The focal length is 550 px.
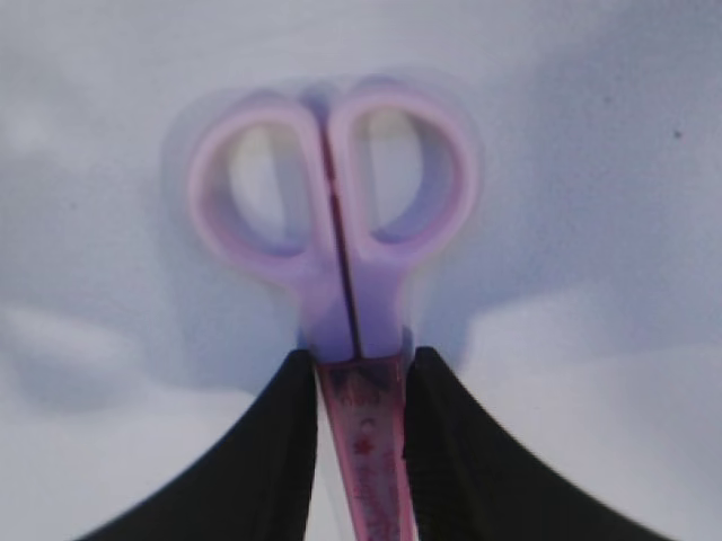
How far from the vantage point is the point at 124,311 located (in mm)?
119

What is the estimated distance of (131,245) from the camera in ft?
0.369

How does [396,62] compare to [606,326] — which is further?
[606,326]

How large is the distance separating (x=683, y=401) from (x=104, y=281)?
133 millimetres

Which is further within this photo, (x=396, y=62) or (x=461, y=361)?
(x=461, y=361)

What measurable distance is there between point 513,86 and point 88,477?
0.436 ft

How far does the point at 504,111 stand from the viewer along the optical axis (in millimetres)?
103

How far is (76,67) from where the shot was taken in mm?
98

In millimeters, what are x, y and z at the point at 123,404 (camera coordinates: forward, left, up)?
(128, 55, -36)

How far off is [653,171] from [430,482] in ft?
0.237

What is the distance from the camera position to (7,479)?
0.137 m

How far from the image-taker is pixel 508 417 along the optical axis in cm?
13.2

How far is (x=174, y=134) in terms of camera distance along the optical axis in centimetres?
10.3

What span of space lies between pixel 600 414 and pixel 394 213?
7.3 cm

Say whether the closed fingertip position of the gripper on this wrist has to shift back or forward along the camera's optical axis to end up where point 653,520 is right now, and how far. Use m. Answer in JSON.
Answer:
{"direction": "forward", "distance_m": 0.026}

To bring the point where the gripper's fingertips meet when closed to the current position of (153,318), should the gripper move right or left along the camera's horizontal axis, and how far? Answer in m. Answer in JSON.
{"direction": "left", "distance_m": 0.044}

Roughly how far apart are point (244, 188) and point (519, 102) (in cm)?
5.3

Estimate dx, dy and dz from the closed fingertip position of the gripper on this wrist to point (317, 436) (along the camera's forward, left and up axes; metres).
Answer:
(0.004, 0.009, -0.017)

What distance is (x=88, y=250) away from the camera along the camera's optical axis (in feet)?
0.370

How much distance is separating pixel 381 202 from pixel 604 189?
4.4cm

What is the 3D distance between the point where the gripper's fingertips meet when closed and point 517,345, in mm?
36

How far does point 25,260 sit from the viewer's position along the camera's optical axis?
0.372 ft

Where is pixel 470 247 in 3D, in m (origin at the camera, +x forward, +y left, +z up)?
(0.114, -0.022, 0.000)

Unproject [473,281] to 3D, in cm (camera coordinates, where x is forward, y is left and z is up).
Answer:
(11.7, -2.3, -0.7)
